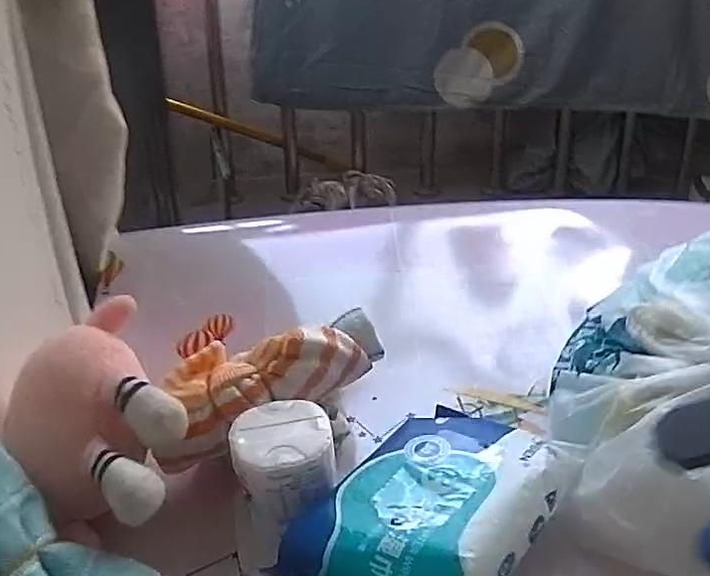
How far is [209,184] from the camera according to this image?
153.7cm

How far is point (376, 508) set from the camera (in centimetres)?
29.4

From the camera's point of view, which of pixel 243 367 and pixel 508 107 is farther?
pixel 508 107

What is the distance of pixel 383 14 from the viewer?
1370 mm

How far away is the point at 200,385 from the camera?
0.345m

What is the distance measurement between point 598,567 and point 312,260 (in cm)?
32.6

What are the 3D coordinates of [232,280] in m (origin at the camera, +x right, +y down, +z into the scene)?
(-0.090, -0.007, 0.543)

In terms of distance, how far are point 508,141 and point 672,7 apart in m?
0.462

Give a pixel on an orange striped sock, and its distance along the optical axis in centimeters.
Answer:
(256,376), 34.7 centimeters

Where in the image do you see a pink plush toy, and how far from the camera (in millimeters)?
[69, 415], 328 millimeters

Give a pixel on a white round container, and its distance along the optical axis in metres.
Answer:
(284,453), 0.305 metres

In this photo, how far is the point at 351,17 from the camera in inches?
53.97

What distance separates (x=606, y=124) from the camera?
59.27 inches

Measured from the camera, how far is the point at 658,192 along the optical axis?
1587 mm

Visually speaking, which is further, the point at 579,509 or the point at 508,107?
the point at 508,107

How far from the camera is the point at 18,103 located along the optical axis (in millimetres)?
402

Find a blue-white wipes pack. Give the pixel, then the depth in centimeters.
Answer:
[438, 534], 27.4 centimeters

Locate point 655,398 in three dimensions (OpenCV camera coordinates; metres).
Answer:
(0.135, 0.047, 0.310)

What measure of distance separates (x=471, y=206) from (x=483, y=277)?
10.7cm

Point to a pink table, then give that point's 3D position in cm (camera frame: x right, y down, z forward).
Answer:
(476, 266), at (8.8, -1.6, 53.6)

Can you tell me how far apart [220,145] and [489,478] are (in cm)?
131.0

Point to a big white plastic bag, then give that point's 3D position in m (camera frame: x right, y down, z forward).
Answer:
[652, 507], at (0.126, 0.091, 0.285)

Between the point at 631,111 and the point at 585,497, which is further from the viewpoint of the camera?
the point at 631,111
